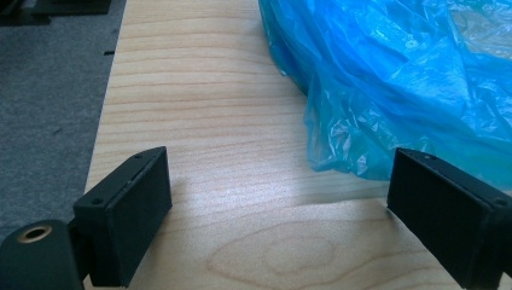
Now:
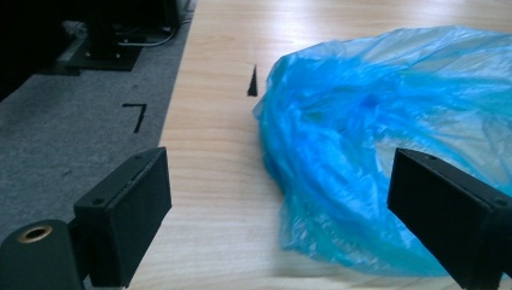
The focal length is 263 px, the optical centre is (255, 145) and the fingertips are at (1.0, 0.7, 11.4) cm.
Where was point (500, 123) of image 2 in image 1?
out of view
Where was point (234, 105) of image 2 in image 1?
out of view
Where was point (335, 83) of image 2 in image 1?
out of view
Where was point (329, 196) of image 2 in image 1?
[380, 80]
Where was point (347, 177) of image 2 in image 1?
[405, 51]
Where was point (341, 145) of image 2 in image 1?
[391, 9]
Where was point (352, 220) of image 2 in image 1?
[418, 114]
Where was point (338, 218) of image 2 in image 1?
[396, 113]
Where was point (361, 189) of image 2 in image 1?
[433, 64]
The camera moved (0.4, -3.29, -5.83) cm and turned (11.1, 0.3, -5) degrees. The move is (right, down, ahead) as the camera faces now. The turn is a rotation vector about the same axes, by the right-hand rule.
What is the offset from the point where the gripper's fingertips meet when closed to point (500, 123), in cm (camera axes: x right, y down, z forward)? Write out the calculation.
Match in image 1: out of view, so can't triangulate
Estimated depth ≈ 22.8 cm
Right of the camera ≈ 21.4 cm
Down from the camera ≈ -1.9 cm
Offset = (right, down, depth) - fingertips = (21.4, -1.9, 22.8) - (1.0, 0.7, 11.4) = (20.4, -2.6, 11.4) cm
Between the fingers? no
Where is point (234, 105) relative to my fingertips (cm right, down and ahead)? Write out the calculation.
Match in image 1: out of view, so can't triangulate
Estimated depth ≈ 24.2 cm
Right of the camera = (x - centre x) × depth / focal length = (234 - 255) × 24.2 / 263 = -1.9 cm
Down from the camera = (y - centre y) × depth / focal length = (105 - 145) × 24.2 / 263 = -3.7 cm
Offset = (right, down, depth) - fingertips = (-1.9, -3.7, 24.2) - (1.0, 0.7, 11.4) = (-2.9, -4.4, 12.8) cm
Between the fingers? no
